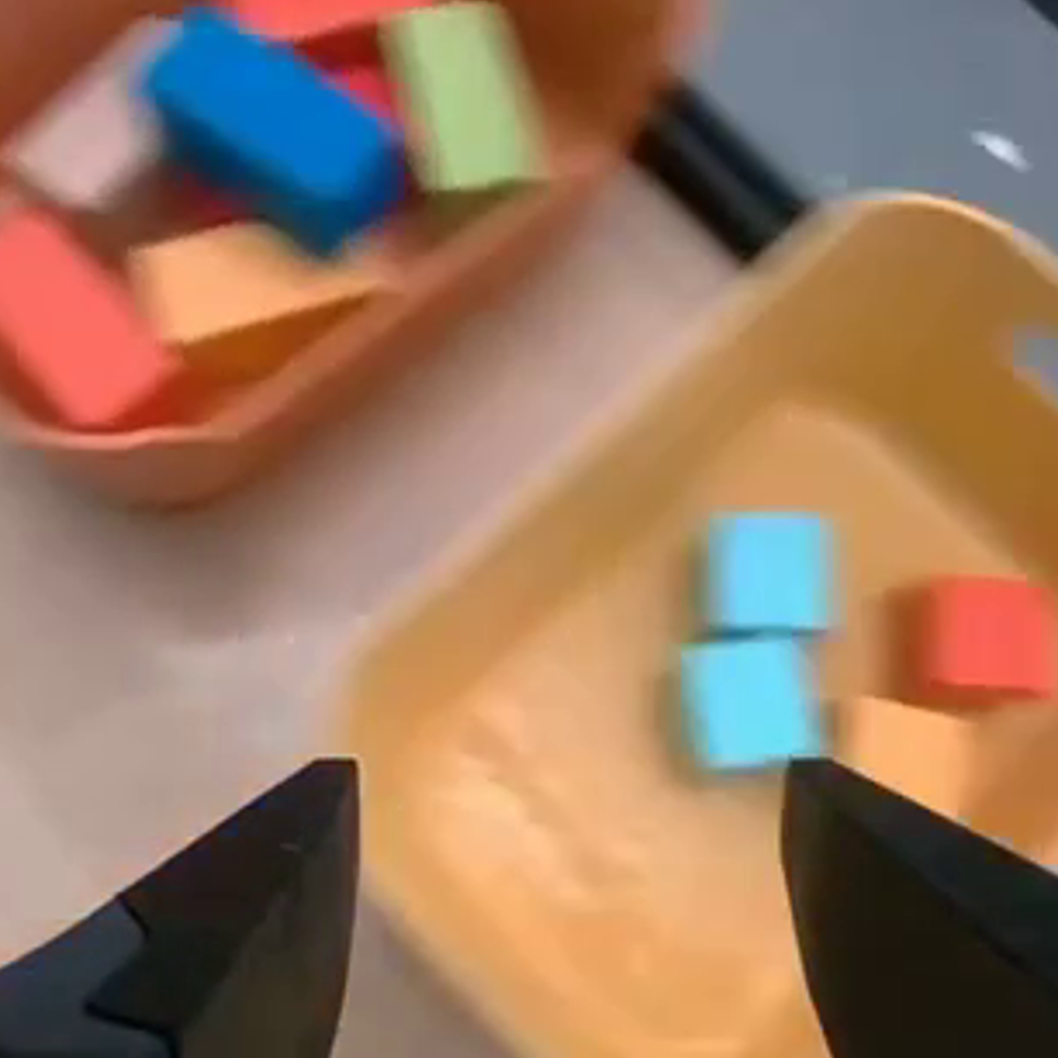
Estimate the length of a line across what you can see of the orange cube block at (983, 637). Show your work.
Actual span ~ 3.2 cm
Edges: (983, 579), (983, 707)
Span in the image = 707 - 579 = 128 px
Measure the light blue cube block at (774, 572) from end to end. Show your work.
Actual span ~ 3.2 cm
Edges: (707, 572), (834, 572)
Span in the image = 834 - 707 = 127 px
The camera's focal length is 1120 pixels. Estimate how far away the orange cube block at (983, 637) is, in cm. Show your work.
Depth = focal length * actual span / span in the image = 1120 * 3.2 / 128 = 28.0 cm
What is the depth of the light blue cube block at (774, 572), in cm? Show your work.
Depth = focal length * actual span / span in the image = 1120 * 3.2 / 127 = 28.2 cm
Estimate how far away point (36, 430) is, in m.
0.227
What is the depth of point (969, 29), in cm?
123.4
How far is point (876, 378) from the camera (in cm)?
30.5
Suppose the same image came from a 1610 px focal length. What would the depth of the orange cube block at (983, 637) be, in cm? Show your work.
Depth = focal length * actual span / span in the image = 1610 * 3.2 / 128 = 40.2 cm
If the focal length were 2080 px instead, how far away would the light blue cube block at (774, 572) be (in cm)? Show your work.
Depth = focal length * actual span / span in the image = 2080 * 3.2 / 127 = 52.4 cm
